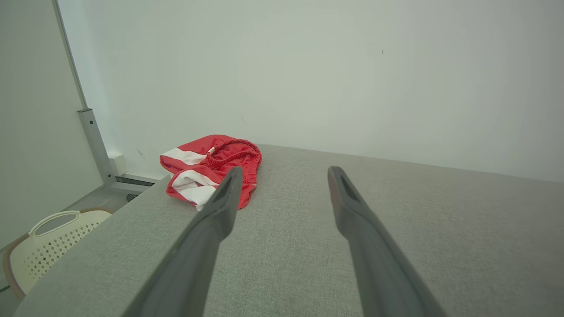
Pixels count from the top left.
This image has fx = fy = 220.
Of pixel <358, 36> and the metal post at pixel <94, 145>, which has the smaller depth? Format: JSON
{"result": "pixel <358, 36>"}
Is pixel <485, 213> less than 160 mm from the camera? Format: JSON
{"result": false}
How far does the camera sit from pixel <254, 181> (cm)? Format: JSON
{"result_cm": 35.5}
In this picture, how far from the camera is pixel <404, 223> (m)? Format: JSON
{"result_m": 0.297}
